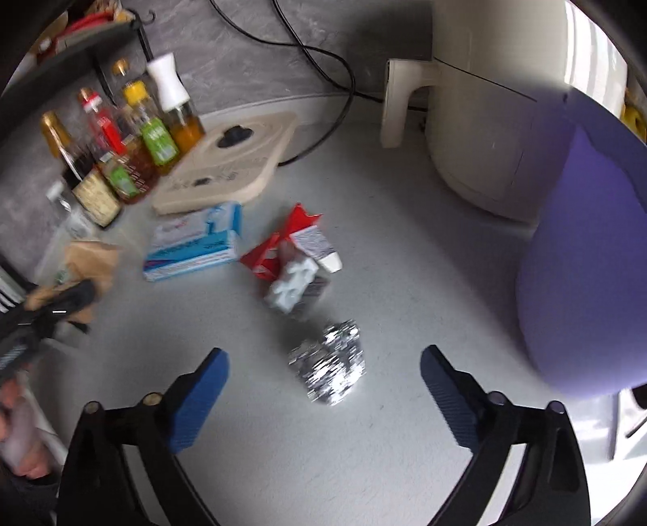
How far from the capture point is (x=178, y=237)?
0.708 feet

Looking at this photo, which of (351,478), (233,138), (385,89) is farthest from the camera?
(233,138)

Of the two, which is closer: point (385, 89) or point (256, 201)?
point (385, 89)

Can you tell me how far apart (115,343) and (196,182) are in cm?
20.9

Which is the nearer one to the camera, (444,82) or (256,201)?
(444,82)

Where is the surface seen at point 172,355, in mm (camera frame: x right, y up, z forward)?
(-127, -66, 173)

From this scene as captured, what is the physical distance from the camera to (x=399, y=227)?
0.702 feet

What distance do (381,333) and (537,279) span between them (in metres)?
0.121

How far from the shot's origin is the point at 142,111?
249 mm

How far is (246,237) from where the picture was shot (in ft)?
0.756

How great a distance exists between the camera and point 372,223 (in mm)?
221

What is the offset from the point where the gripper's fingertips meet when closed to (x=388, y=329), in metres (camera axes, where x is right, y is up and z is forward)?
(0.044, 0.000, 0.037)

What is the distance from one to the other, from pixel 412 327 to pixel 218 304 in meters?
0.153

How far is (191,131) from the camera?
0.330 metres

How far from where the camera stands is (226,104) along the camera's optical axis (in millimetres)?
345

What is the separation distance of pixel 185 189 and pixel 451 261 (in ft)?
0.984

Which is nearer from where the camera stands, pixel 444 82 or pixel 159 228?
pixel 444 82

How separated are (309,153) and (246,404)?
0.298m

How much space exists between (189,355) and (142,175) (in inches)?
12.84

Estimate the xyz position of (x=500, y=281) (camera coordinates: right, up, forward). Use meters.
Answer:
(0.149, -0.004, 0.171)

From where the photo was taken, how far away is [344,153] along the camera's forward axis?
29.2 cm

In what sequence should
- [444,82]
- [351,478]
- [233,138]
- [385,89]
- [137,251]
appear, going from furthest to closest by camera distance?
[233,138] > [137,251] > [385,89] > [444,82] > [351,478]

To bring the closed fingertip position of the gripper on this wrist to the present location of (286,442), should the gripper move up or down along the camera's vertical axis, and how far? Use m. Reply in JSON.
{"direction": "down", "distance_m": 0.070}

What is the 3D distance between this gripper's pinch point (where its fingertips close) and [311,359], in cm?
1.1

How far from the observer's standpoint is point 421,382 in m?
0.143

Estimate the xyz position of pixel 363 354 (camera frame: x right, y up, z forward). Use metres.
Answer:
(0.026, -0.052, 0.159)

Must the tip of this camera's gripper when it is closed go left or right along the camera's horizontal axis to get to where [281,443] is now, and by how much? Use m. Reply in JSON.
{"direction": "left", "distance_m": 0.029}
